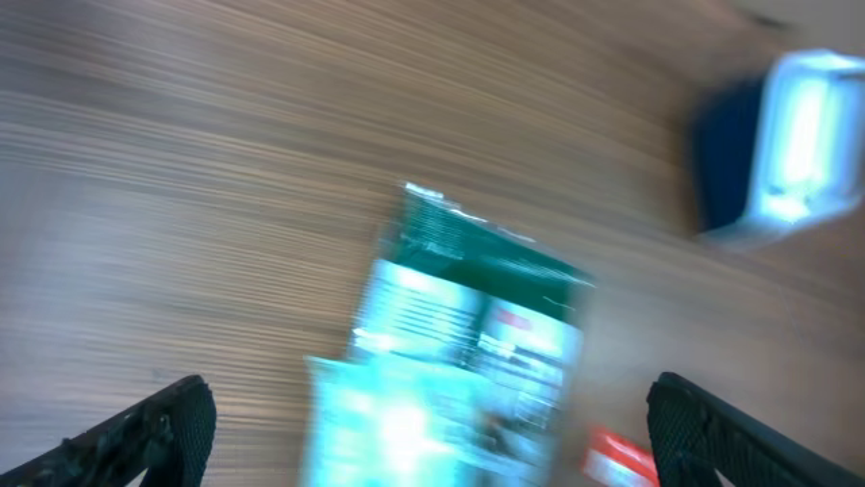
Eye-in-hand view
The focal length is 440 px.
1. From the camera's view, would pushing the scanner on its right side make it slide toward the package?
yes
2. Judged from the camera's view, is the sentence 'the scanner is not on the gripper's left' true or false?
true
